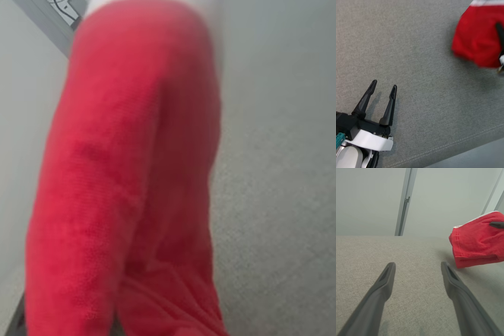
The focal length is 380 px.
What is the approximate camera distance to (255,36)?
704mm

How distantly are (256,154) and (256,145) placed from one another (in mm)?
10

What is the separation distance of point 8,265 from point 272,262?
625 mm

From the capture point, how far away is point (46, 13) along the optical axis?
55.5 centimetres

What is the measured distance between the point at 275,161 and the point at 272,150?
0.041ft

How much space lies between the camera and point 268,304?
0.213 m

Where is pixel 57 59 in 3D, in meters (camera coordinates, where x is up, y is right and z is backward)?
(0.170, -0.170, -0.586)

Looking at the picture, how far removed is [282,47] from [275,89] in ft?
0.222

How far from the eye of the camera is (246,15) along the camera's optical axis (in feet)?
2.233

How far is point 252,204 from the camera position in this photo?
0.269 meters

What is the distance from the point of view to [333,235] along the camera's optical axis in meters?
0.226

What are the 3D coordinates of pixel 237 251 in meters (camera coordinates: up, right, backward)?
(-0.051, 0.041, -0.247)

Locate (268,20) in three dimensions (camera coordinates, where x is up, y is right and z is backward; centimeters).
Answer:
(23.7, 15.3, -70.1)

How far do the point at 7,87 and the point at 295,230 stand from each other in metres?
0.491

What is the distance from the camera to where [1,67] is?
1.823 ft

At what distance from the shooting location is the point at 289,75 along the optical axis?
0.352 meters

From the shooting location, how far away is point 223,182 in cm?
29.6

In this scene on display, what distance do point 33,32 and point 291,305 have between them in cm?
51.4
